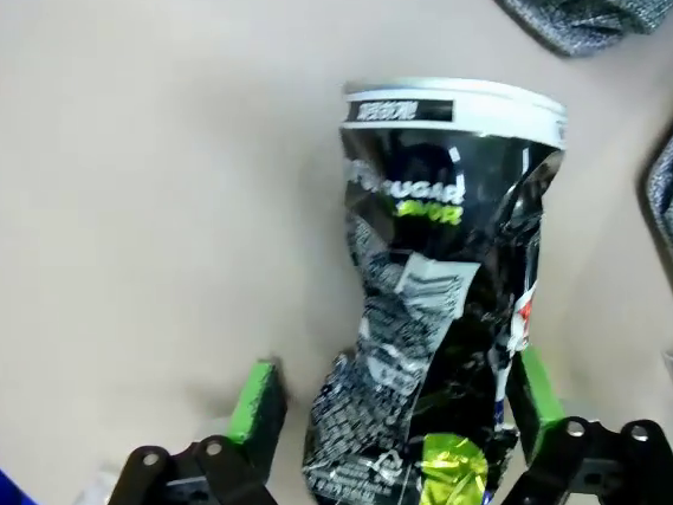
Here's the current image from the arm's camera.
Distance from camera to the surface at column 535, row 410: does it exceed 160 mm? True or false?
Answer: false
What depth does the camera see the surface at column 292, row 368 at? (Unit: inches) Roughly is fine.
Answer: Estimated at 6 in.
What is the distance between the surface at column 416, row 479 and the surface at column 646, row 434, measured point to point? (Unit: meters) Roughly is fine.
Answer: Estimated: 0.07 m.
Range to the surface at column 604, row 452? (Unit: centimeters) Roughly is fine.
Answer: The depth is 8 cm.
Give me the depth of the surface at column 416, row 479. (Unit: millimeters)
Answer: Estimated at 111 mm.
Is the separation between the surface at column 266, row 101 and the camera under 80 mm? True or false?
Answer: false
